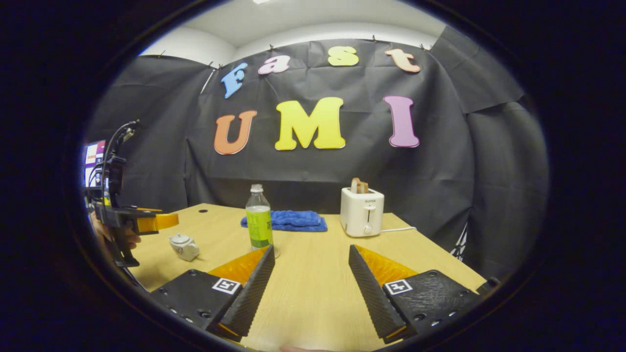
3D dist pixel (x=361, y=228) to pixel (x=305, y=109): 70 cm
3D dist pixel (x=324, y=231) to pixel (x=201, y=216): 63 cm
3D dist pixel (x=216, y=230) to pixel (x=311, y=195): 47 cm
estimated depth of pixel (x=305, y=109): 76 cm
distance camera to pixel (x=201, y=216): 64 cm
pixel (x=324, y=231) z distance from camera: 56 cm
